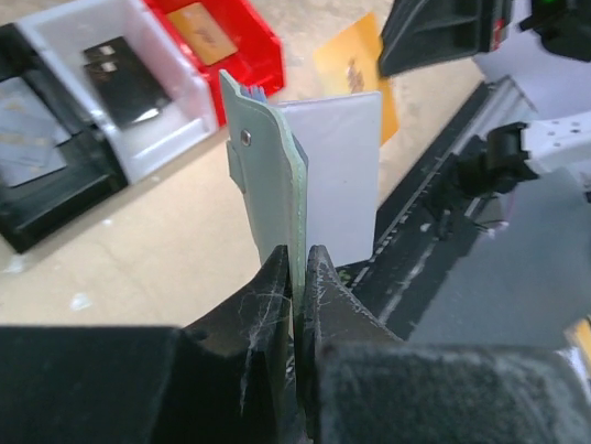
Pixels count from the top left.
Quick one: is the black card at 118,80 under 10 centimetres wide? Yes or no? yes
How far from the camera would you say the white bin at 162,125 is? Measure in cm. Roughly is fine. 52 centimetres or so.
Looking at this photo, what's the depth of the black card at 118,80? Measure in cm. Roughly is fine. It's 50 centimetres away.
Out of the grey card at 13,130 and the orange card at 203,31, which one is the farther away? The orange card, by depth.
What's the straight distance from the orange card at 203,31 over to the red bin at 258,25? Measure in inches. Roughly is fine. It comes to 3 inches.
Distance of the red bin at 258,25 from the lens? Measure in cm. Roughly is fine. Its depth is about 55 centimetres.
